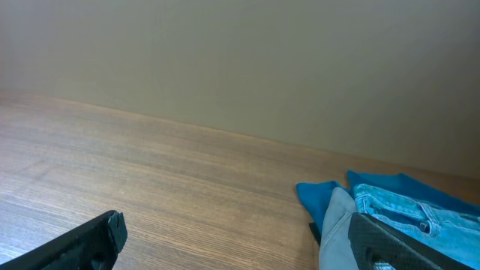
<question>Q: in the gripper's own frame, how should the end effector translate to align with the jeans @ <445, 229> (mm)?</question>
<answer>295 right, then 194 down</answer>
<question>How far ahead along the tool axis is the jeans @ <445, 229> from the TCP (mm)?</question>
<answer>187</answer>
